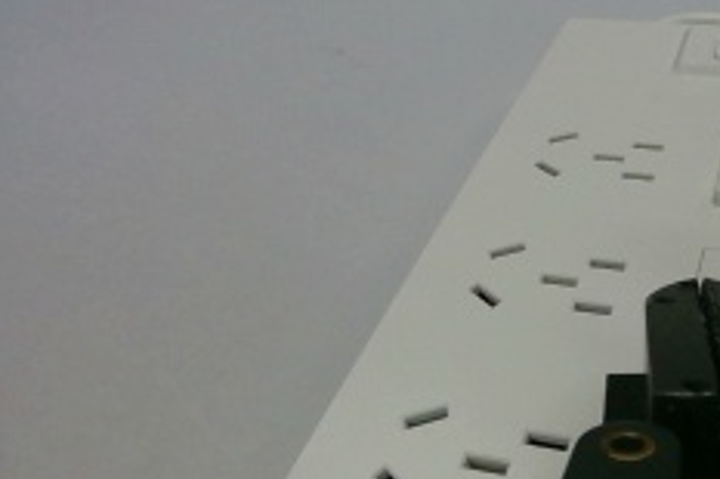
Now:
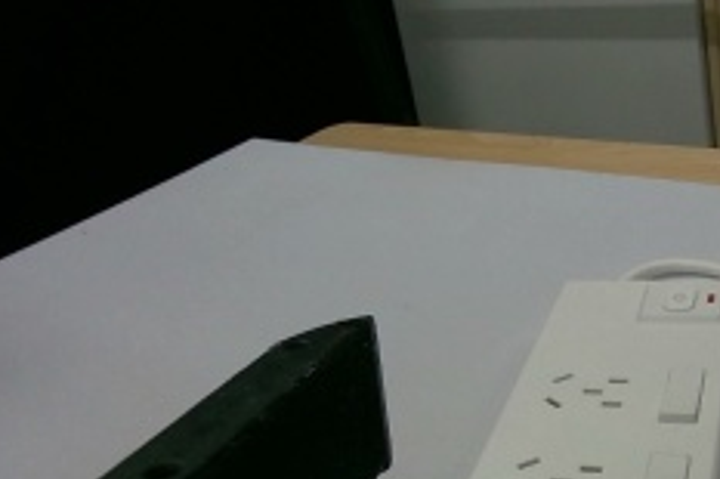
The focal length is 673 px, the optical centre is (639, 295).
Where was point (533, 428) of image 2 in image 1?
[514, 202]
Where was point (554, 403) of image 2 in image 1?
[549, 170]
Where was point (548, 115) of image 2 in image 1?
out of view
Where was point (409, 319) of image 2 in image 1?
[341, 69]
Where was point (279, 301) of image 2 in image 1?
[162, 36]
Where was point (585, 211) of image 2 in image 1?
out of view
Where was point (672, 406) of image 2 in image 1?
out of view
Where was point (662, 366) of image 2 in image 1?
[715, 131]
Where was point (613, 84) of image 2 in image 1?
out of view
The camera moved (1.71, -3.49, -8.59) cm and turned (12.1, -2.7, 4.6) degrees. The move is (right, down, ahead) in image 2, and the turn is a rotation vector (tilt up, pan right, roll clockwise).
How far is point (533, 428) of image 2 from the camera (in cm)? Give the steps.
Match in image 1: (514, 202)
Lens distortion: small
With the camera's turn undone = (514, 202) rotated by (-12.1, 2.7, -4.6) degrees = (546, 354)
Parallax in y = 354 - 428 = -74 px
Pixels from centre = 354 - 295 = 59 px
Depth = (focal length * move down - pixels from centre * move ahead) / parallax = (673 * (-3.49) - 59 * (-8.59)) / (-74) = (-2348.77 - (-506.81)) / (-74) = -1841.96 / (-74) = 24.9 cm
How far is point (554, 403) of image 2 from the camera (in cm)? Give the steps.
Match in image 1: (549, 170)
Lens distortion: small
With the camera's turn undone = (549, 170) rotated by (-12.1, 2.7, -4.6) degrees = (578, 320)
Parallax in y = 320 - 403 = -83 px
Pixels from centre = 320 - 295 = 25 px
Depth = (focal length * move down - pixels from centre * move ahead) / parallax = (673 * (-3.49) - 25 * (-8.59)) / (-83) = (-2348.77 - (-214.75)) / (-83) = -2134.02 / (-83) = 25.7 cm
